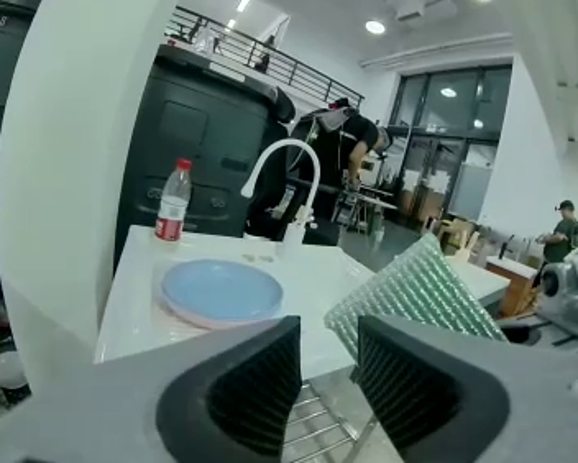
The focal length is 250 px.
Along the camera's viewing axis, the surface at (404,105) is 618cm out.
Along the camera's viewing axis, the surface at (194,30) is 469cm out.
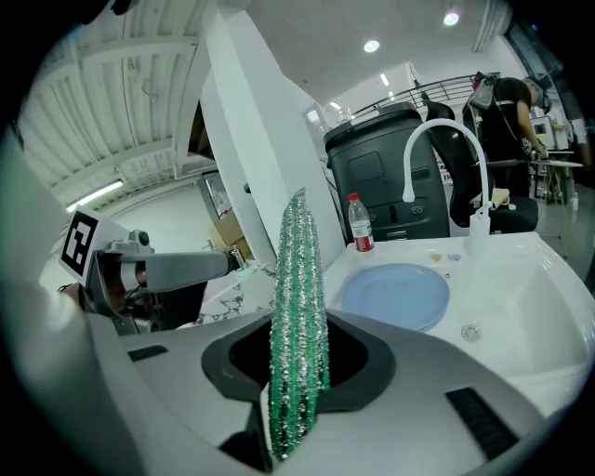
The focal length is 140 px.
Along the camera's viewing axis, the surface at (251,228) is 130cm out.
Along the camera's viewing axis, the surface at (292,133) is 45cm out.
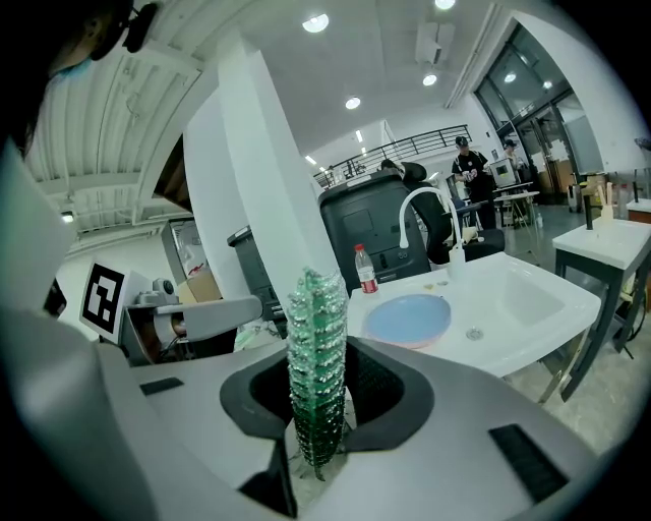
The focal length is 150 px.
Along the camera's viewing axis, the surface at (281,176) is 47cm out.
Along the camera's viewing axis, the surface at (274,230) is 53cm out.
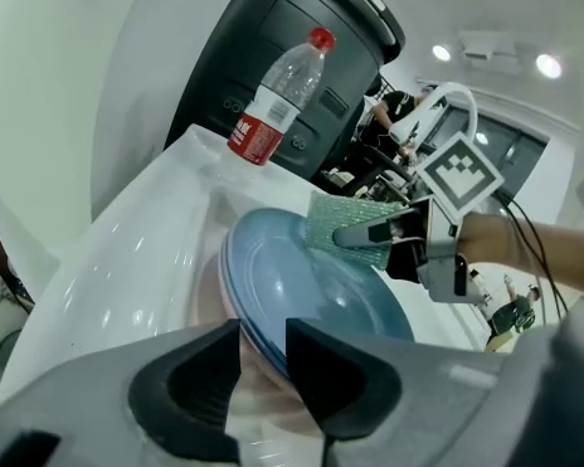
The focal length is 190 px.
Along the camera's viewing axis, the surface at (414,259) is 21cm out.
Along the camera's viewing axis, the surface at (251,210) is 21cm out.
